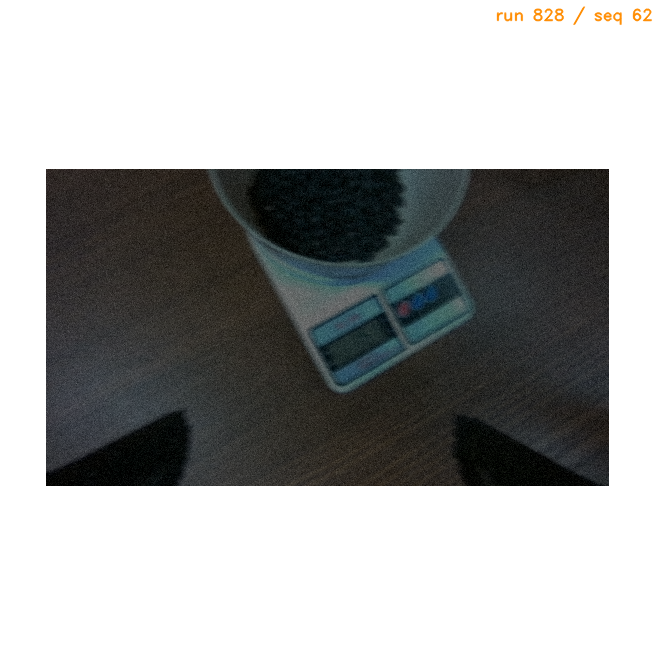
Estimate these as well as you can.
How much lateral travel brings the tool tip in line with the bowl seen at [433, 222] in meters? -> Right 0.071 m
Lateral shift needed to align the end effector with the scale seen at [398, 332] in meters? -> Right 0.061 m
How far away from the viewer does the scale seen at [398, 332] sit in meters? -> About 0.251 m
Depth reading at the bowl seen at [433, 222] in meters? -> About 0.192 m
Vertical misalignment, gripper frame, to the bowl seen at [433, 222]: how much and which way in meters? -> Up 0.052 m
